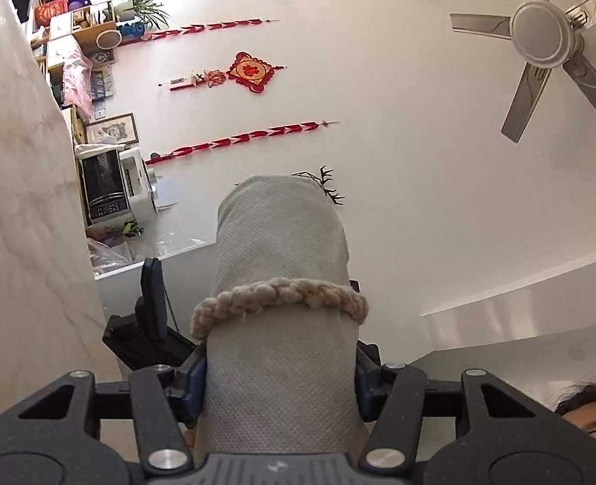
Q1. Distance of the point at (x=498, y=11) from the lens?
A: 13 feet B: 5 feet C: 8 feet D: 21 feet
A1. B

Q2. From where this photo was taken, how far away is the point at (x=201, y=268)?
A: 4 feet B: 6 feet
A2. B

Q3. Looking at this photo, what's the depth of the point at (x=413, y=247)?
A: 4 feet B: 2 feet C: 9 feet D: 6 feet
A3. C

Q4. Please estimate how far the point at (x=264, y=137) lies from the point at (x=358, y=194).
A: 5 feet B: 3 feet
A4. B

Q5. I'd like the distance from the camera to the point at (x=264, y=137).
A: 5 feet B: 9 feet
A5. B

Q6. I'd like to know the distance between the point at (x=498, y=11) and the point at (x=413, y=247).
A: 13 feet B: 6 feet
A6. B

